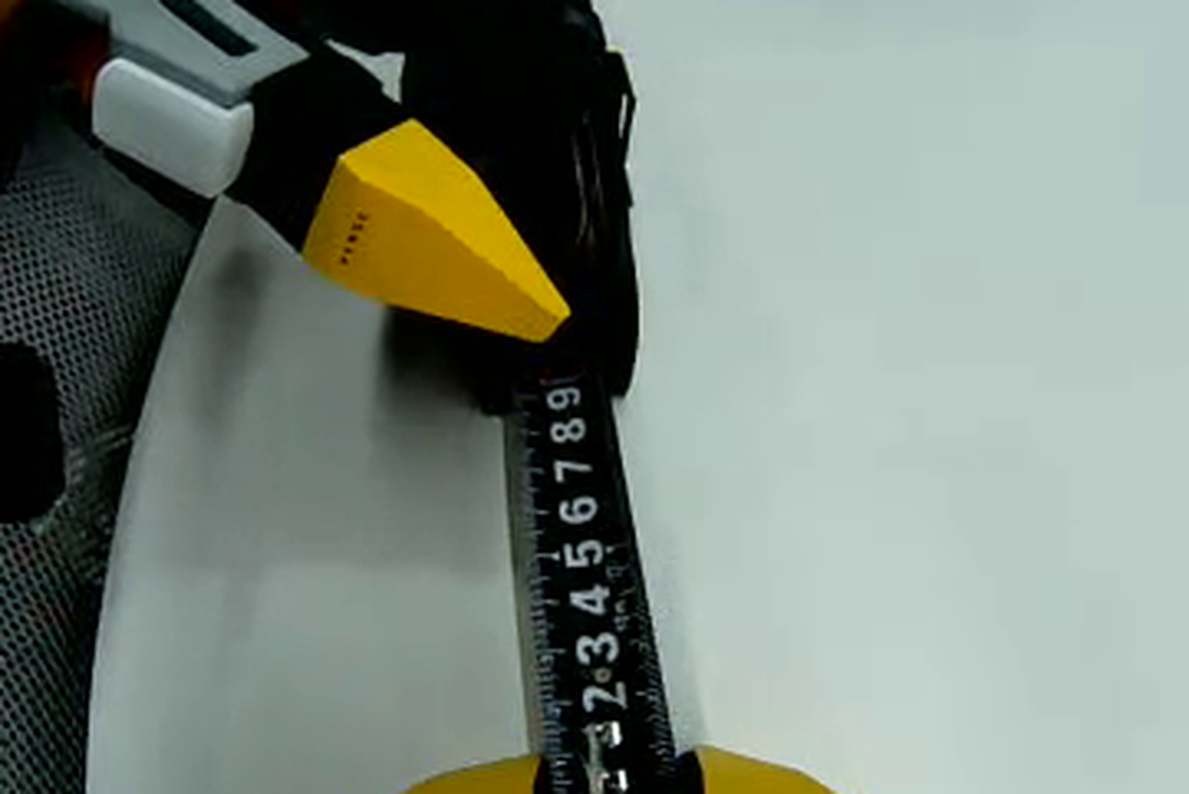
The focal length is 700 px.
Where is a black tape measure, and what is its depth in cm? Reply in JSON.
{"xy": [604, 739], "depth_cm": 11.1}
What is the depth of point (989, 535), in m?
0.15
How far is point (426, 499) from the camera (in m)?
0.16
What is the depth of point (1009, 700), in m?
0.13
